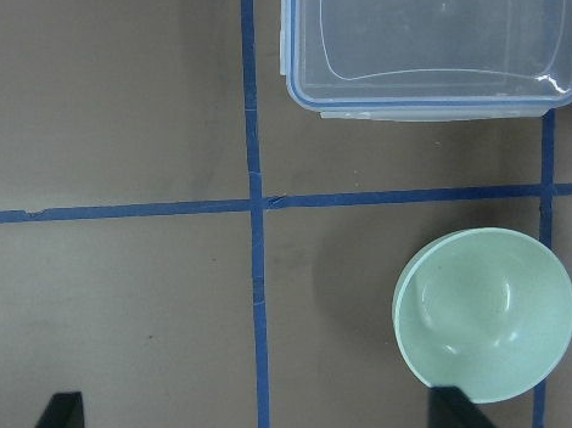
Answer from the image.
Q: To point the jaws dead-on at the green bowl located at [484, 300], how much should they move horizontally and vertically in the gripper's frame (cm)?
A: 21.4 right, 6.1 down
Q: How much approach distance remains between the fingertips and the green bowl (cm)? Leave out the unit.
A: 30.3
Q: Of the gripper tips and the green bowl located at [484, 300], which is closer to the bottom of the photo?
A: the gripper tips
